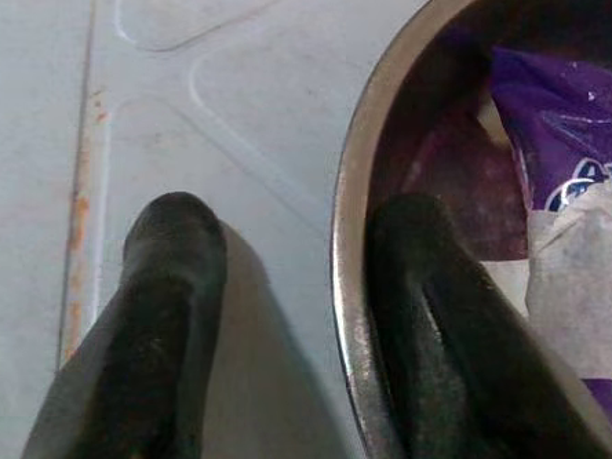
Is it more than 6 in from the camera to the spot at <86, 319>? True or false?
false
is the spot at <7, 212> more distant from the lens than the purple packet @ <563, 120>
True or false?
false
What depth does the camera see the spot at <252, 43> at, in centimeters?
It's 13.3 cm away.
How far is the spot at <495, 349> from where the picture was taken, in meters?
It's about 0.065 m away.
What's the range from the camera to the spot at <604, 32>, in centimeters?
Its depth is about 13.9 cm.
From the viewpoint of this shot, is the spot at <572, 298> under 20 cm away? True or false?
true
